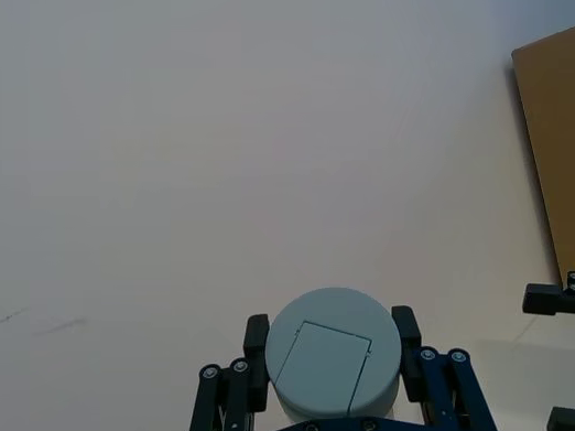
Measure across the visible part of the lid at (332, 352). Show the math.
Real size: about 5.4 cm
Endpoints: (265, 358), (400, 347)
Size in the image = sqrt((400 - 265)^2 + (358 - 347)^2) = 135 px
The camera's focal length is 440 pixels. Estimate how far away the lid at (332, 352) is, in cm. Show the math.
Distance = focal length * real size / size in the image = 440 * 5.4 / 135 = 17.6 cm
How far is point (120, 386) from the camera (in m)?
0.372
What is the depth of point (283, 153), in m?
0.508
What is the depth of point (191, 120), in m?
0.443
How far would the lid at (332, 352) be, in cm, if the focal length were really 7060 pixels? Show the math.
Distance = focal length * real size / size in the image = 7060 * 5.4 / 135 = 282.4 cm
